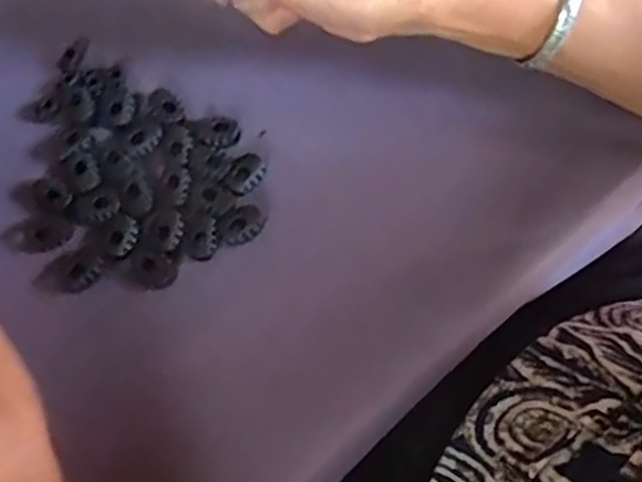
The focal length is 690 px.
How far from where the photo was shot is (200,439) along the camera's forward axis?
315 millimetres

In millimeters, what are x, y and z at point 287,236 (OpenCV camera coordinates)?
(-17, -2, 343)

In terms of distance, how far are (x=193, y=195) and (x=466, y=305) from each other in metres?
0.147

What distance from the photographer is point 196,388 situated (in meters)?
0.322

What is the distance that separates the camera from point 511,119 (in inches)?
13.74

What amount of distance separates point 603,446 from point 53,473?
0.221 m

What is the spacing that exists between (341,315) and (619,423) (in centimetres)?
13.2

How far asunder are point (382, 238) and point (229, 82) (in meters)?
0.116

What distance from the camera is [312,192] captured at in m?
0.348

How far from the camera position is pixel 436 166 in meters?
0.346

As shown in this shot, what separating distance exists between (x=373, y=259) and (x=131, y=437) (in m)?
0.142

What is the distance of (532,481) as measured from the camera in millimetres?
289

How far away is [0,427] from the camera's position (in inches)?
10.05

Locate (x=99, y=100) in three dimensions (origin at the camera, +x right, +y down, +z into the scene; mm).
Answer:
(-118, -75, 364)

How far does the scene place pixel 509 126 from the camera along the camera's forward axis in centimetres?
34.9

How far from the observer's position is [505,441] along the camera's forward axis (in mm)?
312

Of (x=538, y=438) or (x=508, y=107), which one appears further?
(x=508, y=107)

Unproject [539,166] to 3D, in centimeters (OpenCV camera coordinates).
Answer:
(11.1, -3.8, 34.9)

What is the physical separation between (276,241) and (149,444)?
112 millimetres

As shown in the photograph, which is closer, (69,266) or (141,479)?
(141,479)

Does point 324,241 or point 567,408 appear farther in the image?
point 324,241
